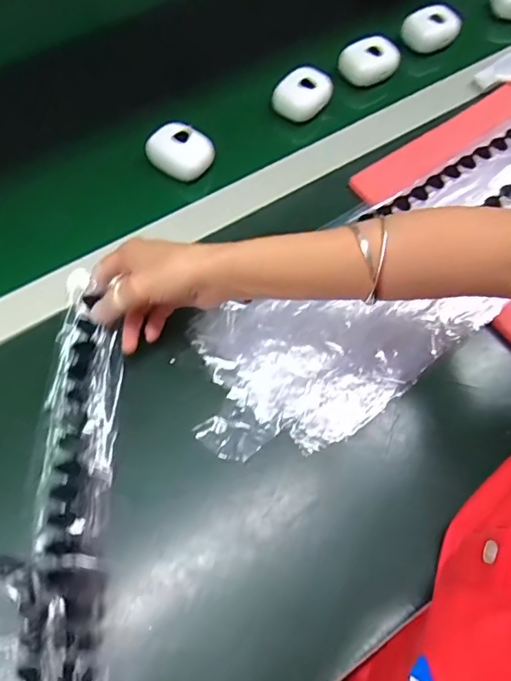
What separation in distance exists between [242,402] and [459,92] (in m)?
0.429

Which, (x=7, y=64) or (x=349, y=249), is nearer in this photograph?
(x=349, y=249)

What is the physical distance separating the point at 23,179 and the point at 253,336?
48.5 centimetres

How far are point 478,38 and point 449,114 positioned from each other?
0.145 meters

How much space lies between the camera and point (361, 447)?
0.387m

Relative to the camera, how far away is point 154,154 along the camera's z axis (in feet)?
1.655

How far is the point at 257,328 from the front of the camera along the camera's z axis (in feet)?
1.387

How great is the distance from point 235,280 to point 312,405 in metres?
0.117

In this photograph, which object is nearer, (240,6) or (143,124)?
(143,124)

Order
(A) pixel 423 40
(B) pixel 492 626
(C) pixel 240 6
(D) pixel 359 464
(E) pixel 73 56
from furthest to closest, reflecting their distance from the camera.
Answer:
(C) pixel 240 6 > (E) pixel 73 56 > (A) pixel 423 40 > (D) pixel 359 464 > (B) pixel 492 626

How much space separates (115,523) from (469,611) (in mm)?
227

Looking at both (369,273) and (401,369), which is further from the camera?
(401,369)

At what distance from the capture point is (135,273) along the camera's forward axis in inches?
14.21

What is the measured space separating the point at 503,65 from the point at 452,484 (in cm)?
44.6

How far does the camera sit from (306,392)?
40.2 centimetres

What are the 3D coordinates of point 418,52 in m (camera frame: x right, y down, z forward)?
(0.185, -0.321, 0.617)

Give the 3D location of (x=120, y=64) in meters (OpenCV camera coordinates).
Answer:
(-0.174, -0.349, 0.702)

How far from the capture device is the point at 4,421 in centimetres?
47.5

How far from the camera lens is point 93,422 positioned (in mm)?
378

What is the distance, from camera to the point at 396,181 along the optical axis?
50.1 centimetres

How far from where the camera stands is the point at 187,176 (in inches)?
19.98

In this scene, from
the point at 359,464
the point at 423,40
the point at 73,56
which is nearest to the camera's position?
the point at 359,464

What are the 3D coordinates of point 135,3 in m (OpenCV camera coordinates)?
(-0.161, -0.446, 0.744)
